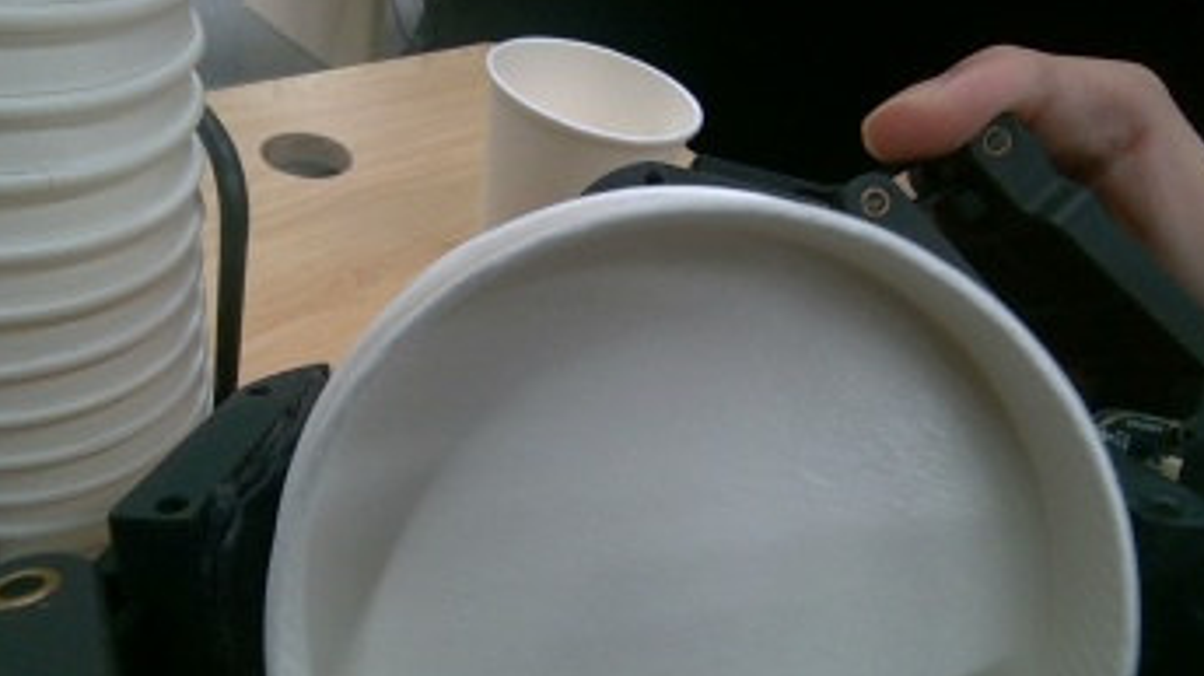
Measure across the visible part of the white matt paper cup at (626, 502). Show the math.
Actual size ≈ 8.0 cm
Edge pixels: (285, 502), (1121, 502)
Size in the image = 1121 − 285 = 836 px
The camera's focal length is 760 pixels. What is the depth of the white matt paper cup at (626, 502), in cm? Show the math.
Depth = focal length × actual size / size in the image = 760 × 8.0 / 836 = 7.3 cm
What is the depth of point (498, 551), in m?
0.081
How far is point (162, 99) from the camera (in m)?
0.144
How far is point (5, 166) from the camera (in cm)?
12.6
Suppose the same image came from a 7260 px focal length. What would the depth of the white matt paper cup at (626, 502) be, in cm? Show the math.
Depth = focal length × actual size / size in the image = 7260 × 8.0 / 836 = 69.5 cm
